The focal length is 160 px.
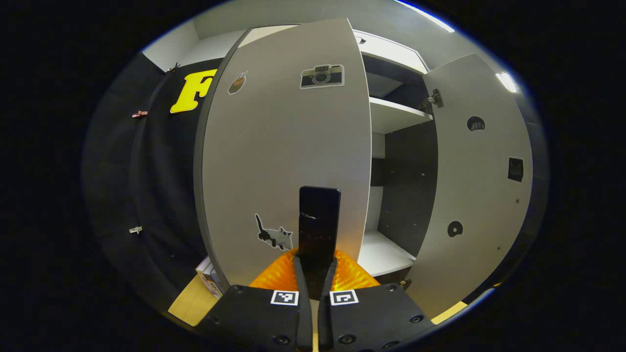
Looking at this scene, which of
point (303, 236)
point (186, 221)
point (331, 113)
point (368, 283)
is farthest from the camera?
point (186, 221)

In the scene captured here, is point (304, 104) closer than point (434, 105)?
Yes

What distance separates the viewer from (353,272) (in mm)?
88

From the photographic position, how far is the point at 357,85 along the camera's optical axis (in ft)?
0.458

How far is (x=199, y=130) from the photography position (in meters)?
0.183

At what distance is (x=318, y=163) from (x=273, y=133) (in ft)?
0.221

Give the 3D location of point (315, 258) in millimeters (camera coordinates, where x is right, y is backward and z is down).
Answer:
(2, -110, 73)

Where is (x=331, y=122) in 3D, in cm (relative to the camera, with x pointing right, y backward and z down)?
(2.0, -15.1, -6.6)

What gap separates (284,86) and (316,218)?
17.5 cm

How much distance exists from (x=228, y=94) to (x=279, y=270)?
0.256 meters

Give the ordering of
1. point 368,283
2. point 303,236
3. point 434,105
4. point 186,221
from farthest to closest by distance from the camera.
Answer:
1. point 186,221
2. point 434,105
3. point 303,236
4. point 368,283

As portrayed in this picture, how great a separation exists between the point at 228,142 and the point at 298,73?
13.7cm

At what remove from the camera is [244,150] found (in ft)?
0.591

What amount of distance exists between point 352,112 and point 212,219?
22.3 centimetres

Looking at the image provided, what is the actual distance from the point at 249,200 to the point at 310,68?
7.96 inches

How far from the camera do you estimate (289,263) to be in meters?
0.101

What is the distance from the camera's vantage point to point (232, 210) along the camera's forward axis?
0.172 metres

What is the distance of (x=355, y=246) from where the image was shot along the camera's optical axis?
0.459 ft

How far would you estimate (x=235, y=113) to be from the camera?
0.178 metres

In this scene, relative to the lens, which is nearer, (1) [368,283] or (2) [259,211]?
(1) [368,283]

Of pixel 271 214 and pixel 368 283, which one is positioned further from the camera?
pixel 271 214

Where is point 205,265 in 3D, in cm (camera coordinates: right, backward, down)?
(-18.9, -18.6, 17.5)

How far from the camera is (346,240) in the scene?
0.141m
